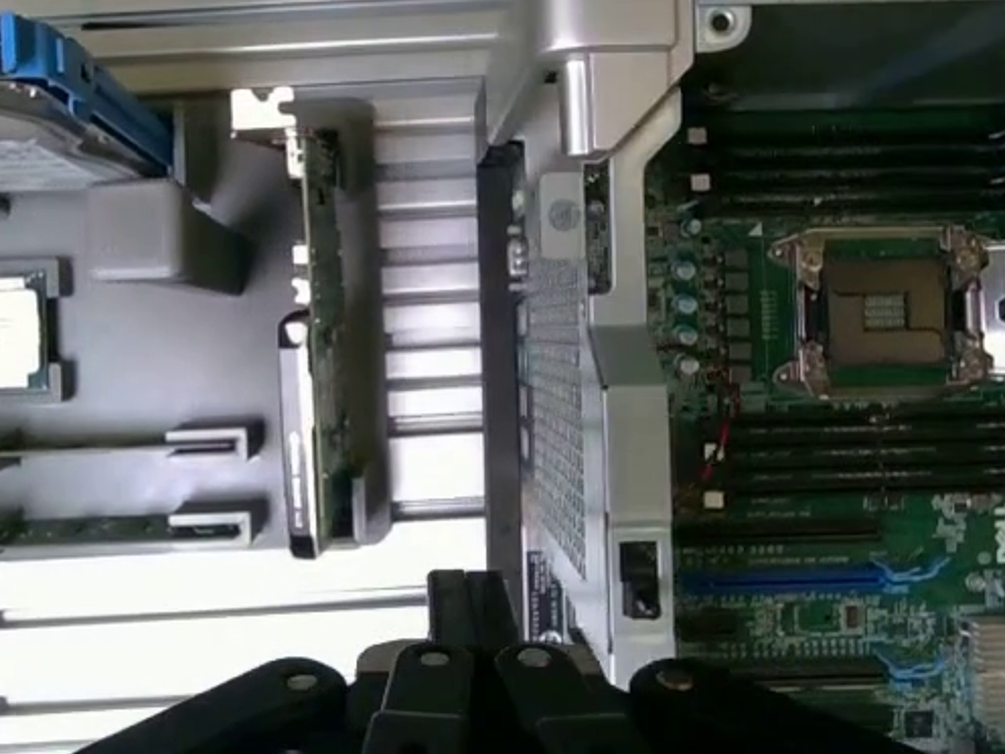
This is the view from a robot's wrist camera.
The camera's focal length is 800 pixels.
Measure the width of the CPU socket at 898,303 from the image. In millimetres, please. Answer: I'd say 85 millimetres.
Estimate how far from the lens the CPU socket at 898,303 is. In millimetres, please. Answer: Its depth is about 355 millimetres.
